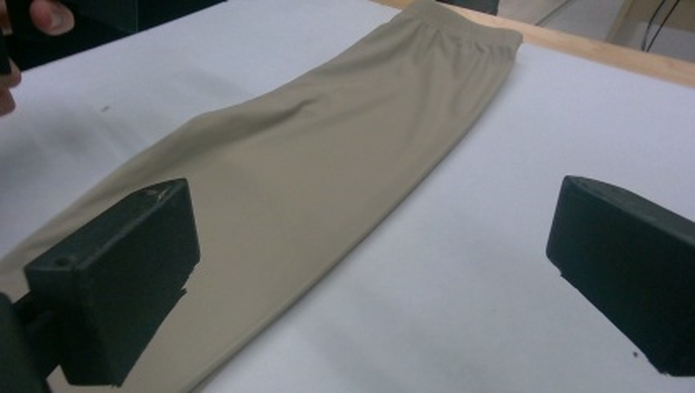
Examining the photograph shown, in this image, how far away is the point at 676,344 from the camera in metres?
0.06

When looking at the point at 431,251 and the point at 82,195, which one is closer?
the point at 431,251

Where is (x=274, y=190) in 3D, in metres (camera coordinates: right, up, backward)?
(-0.052, 0.004, -0.259)

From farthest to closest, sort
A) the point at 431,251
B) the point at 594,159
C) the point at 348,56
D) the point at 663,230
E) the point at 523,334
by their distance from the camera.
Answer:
the point at 348,56 → the point at 594,159 → the point at 431,251 → the point at 523,334 → the point at 663,230

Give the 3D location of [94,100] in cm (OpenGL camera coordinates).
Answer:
(-25.8, 9.8, -36.1)

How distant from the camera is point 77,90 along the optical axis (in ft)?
1.23

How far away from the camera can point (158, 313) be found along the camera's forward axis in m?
0.07

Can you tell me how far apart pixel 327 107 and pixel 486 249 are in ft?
0.61

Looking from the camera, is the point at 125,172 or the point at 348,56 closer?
the point at 125,172

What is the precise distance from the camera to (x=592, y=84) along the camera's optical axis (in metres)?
0.33

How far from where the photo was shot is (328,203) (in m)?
0.25

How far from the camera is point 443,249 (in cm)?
21.9

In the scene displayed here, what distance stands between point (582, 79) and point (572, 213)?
0.33m

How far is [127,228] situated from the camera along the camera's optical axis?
63 mm

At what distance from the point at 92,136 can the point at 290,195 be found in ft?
0.69

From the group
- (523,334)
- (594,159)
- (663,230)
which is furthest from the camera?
(594,159)

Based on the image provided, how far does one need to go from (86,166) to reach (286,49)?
0.24 metres

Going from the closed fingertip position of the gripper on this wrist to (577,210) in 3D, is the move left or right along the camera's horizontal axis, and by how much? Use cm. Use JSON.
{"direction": "right", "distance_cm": 4.3}

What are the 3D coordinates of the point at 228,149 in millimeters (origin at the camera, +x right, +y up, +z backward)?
(-98, 38, -295)

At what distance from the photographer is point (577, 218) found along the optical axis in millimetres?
80

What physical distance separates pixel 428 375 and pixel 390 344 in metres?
0.02

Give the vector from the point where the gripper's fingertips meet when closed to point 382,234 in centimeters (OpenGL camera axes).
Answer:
(1.4, -1.8, -11.5)

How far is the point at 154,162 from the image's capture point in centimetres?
29.0

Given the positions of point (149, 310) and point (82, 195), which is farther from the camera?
point (82, 195)

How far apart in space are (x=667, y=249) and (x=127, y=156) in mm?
341

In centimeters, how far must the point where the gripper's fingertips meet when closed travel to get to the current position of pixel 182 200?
5.7

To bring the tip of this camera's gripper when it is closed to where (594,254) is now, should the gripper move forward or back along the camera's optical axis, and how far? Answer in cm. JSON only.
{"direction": "back", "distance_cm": 3.6}
